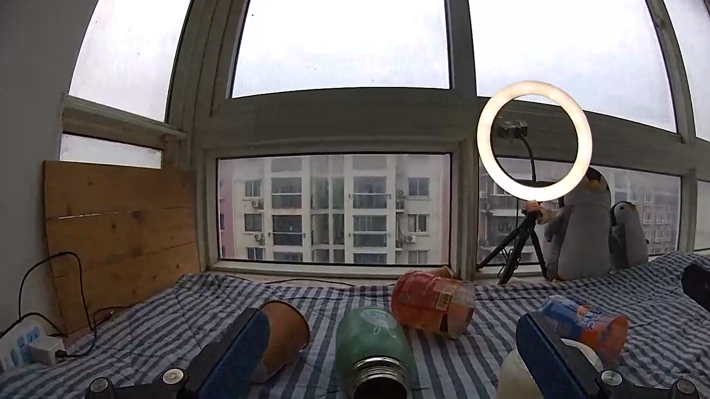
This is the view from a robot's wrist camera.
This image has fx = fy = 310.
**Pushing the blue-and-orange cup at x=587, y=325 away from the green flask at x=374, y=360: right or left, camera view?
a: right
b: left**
a: right

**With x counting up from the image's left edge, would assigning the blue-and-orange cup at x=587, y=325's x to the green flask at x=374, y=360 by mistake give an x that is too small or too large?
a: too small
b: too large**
b: too large

